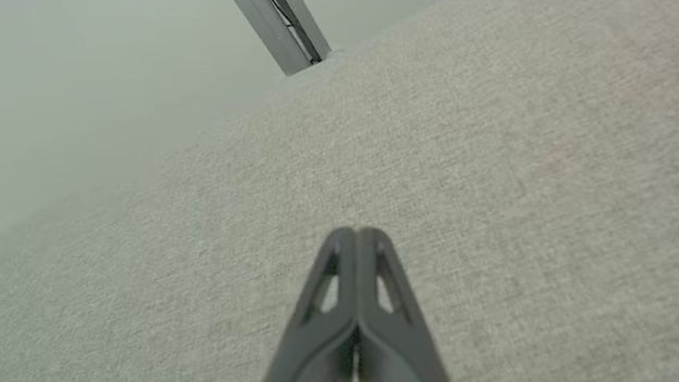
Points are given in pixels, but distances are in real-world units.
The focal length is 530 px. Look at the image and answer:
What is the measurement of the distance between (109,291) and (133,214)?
0.229 ft

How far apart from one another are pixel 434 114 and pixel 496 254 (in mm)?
97

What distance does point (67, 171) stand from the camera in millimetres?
796

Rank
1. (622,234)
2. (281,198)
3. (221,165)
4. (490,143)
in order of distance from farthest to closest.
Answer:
(221,165) > (281,198) > (490,143) > (622,234)

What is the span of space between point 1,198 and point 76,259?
0.603 m

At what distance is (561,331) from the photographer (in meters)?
0.146

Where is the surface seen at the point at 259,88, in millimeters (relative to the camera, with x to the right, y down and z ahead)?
(-107, -138, 720)

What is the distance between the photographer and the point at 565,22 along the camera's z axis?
25.6cm

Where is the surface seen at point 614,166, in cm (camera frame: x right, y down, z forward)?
(9.3, -0.9, 17.7)

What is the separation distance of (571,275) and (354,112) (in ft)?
0.546

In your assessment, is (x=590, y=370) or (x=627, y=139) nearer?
(x=590, y=370)

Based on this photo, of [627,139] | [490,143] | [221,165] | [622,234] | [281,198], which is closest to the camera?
[622,234]

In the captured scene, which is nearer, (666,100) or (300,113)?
(666,100)

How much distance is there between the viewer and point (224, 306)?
0.739 ft

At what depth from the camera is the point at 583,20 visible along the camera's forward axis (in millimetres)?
250

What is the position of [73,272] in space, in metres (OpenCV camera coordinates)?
(-0.162, 0.049, 0.328)

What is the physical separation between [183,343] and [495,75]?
0.184 meters

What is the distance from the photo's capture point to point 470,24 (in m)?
0.308

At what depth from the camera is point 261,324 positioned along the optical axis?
206mm

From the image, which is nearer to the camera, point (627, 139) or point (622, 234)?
point (622, 234)

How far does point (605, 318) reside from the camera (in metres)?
0.143

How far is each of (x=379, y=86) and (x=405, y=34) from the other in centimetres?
6.9

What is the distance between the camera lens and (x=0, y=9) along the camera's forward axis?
0.647m
